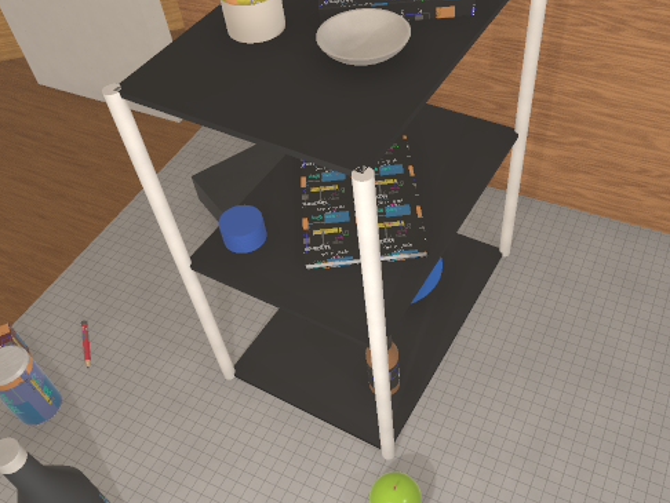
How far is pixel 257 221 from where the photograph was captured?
2.789 feet

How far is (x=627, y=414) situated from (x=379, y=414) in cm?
37.2

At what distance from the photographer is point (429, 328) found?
1.06m

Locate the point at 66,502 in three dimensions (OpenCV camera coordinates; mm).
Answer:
(-282, 264, 722)

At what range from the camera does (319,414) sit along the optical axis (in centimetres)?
98.1

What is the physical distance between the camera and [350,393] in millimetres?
998

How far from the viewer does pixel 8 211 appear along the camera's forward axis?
2.64m

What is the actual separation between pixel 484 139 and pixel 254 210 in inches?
13.46

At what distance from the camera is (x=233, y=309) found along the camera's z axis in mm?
1135

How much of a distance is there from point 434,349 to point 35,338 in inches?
25.66

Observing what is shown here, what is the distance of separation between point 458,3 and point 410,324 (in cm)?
52.8

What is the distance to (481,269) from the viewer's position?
1.13 meters

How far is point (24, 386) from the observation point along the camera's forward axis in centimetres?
95.9

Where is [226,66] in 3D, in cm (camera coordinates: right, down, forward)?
(-10.5, -17.9, 67.6)

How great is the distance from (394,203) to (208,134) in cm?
69.6

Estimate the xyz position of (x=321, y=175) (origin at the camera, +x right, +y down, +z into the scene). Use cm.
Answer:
(-1.7, -10.2, 92.5)

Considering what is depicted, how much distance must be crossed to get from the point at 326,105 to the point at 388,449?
498mm

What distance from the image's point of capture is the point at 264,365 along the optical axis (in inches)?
41.19
